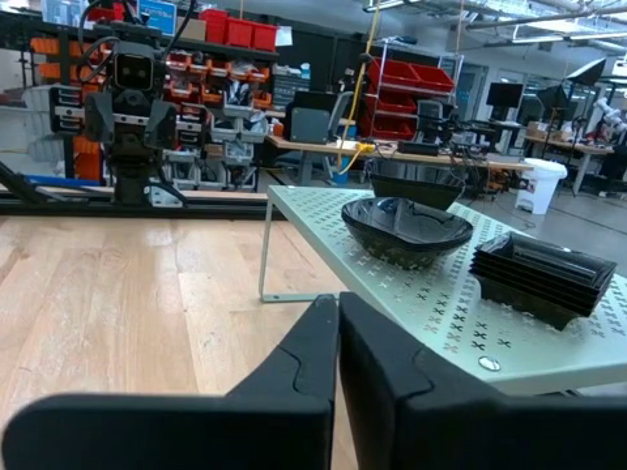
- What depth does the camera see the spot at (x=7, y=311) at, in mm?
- 404 mm
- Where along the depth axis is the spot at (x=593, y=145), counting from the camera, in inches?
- 194.2 in
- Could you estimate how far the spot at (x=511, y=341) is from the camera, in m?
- 0.218 m
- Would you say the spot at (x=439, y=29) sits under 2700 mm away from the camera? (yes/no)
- No
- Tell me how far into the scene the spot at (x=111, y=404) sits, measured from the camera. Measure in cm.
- 3.4 cm
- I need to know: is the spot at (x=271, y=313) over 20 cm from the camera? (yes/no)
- Yes
